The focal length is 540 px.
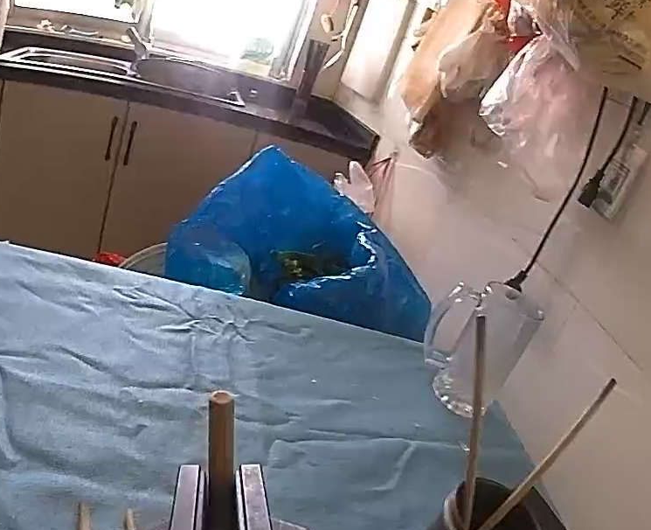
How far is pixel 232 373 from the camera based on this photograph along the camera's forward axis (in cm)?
52.2

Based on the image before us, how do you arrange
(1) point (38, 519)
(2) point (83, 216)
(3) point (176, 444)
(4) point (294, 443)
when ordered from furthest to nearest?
(2) point (83, 216), (4) point (294, 443), (3) point (176, 444), (1) point (38, 519)

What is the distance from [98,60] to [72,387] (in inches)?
62.08

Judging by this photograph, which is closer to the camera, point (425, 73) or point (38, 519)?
point (38, 519)

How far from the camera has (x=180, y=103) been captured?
1411mm

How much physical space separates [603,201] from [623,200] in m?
0.035

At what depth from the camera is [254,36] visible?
1950mm

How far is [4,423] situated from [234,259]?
56.0 centimetres

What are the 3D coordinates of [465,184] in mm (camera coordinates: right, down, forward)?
(298, -174, 1106)

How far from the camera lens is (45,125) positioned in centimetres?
132.7

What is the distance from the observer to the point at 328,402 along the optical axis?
0.545m

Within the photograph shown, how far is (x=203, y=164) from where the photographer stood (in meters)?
1.505

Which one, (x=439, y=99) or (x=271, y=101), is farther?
(x=271, y=101)

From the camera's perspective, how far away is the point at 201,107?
143.5 cm

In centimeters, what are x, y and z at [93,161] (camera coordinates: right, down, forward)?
(-64.4, -31.2, 141.5)

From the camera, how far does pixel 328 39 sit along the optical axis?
6.002 ft

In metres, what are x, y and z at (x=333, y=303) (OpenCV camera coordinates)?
(0.011, 0.053, 0.758)

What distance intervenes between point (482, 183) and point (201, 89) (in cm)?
89.0

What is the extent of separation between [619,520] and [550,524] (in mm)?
157

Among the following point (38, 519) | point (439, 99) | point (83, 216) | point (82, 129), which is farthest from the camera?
point (83, 216)

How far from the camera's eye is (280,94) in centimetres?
195.3

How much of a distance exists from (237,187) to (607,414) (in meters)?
0.645
